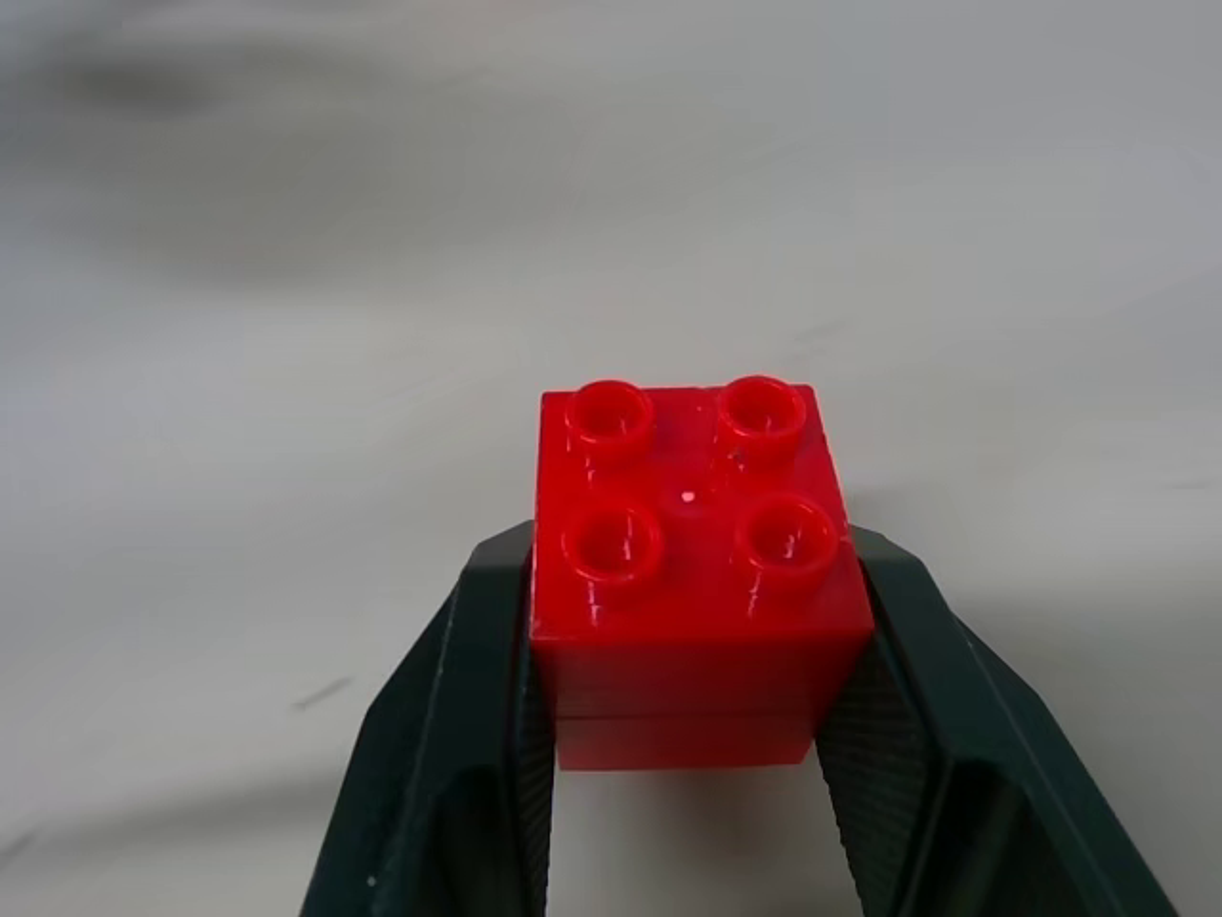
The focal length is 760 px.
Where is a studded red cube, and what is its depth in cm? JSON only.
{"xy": [697, 591], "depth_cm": 6.8}
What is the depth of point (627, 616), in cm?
6.7
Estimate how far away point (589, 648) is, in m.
0.067
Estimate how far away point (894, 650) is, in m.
0.066
